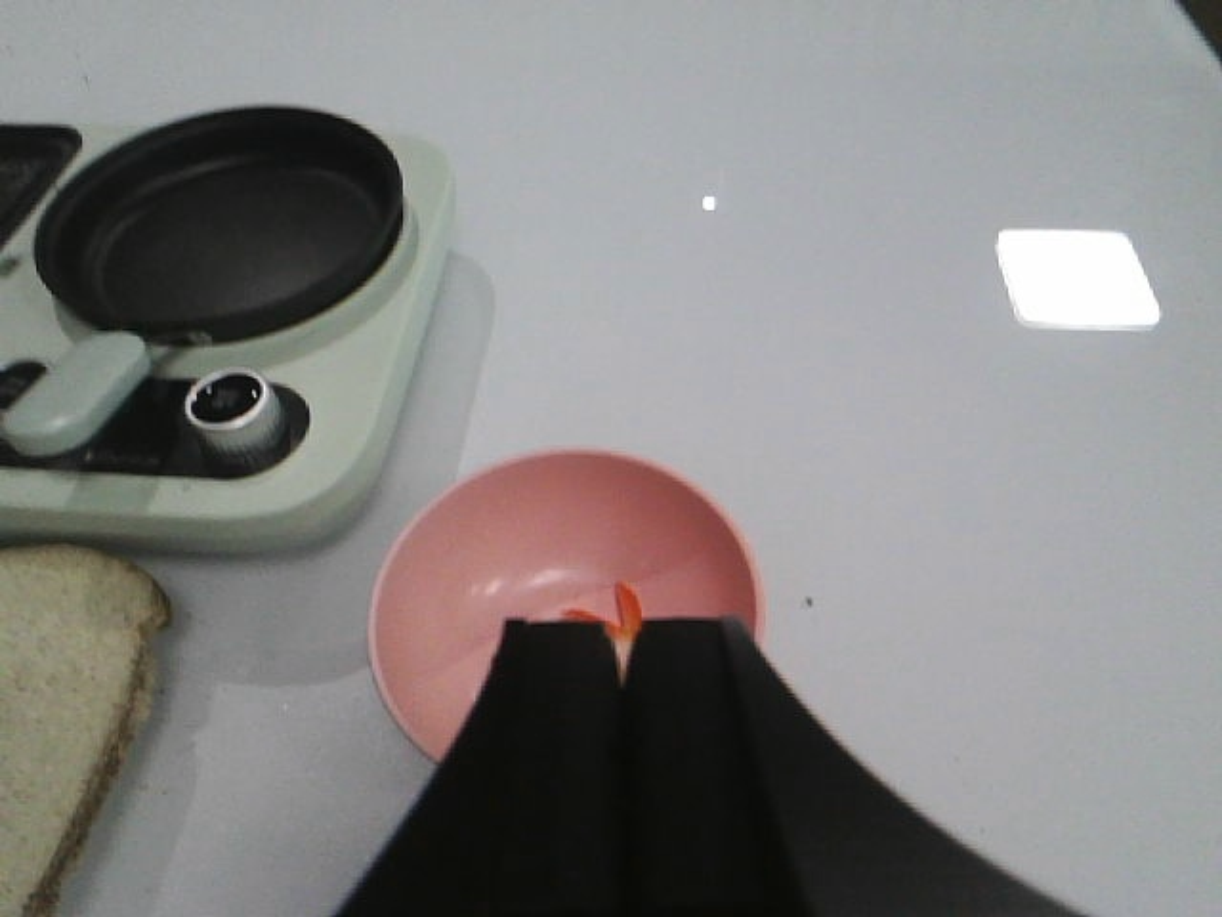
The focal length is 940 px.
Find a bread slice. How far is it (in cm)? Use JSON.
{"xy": [83, 612], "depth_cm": 35.6}
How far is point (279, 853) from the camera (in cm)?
33.2
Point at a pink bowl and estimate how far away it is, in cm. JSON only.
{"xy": [531, 539], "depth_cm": 38.0}
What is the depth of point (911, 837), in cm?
7.5
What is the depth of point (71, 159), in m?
0.503
